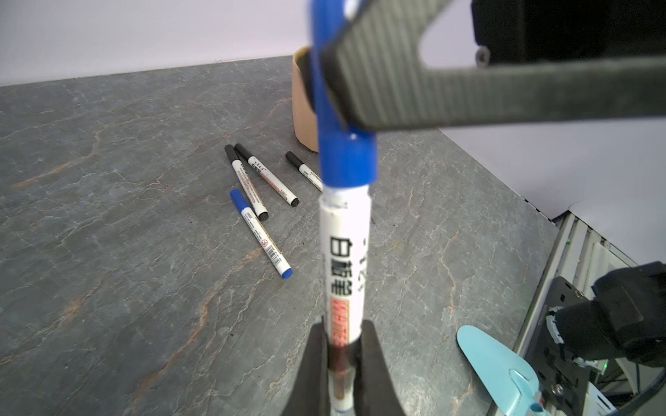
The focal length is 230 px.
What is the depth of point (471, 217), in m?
0.432
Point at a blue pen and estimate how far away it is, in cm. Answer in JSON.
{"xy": [341, 218], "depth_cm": 5.5}
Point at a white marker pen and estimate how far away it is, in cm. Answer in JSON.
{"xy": [244, 152], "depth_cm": 36.5}
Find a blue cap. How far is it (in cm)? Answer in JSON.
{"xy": [241, 204], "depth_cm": 31.3}
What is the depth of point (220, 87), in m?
0.457
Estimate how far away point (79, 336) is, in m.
0.210
